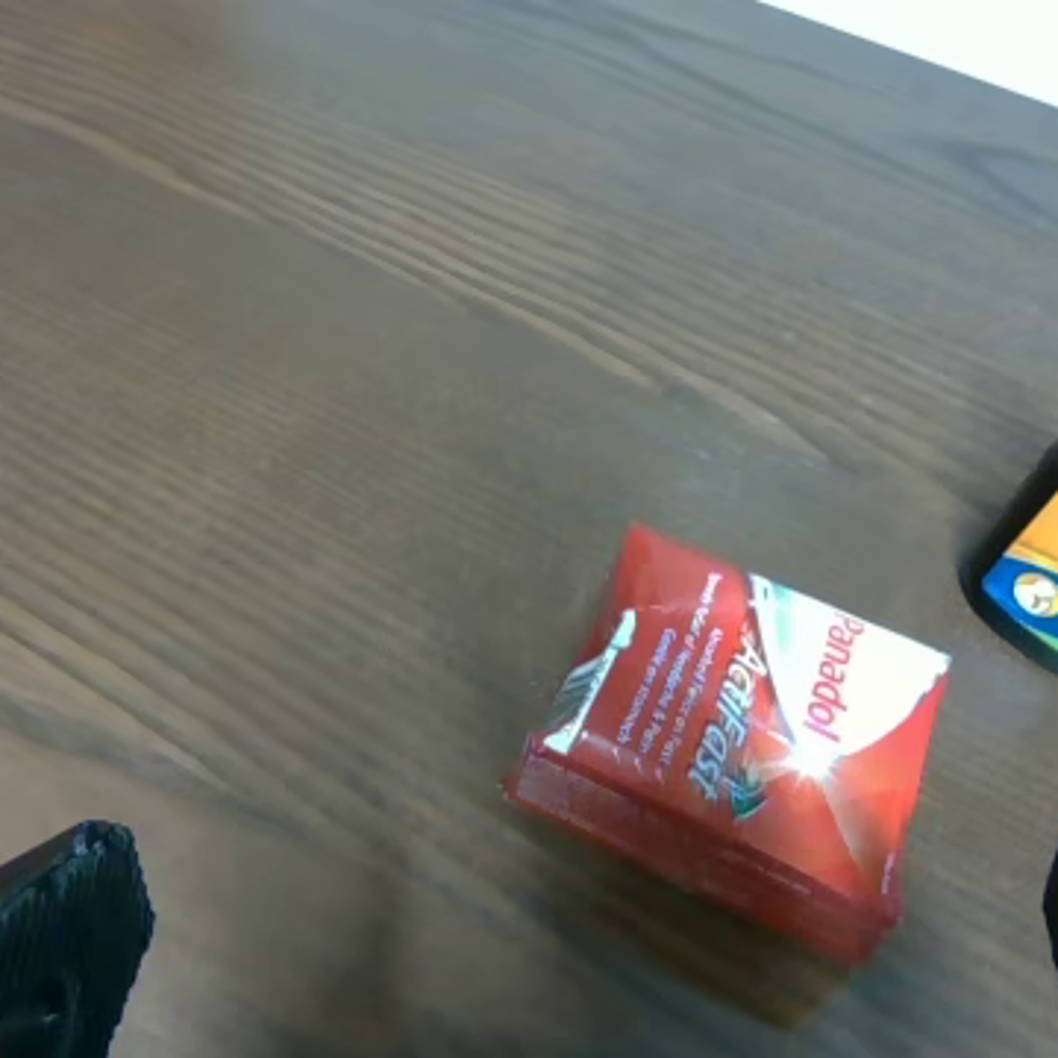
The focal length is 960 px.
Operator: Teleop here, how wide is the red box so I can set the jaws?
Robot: 78 mm
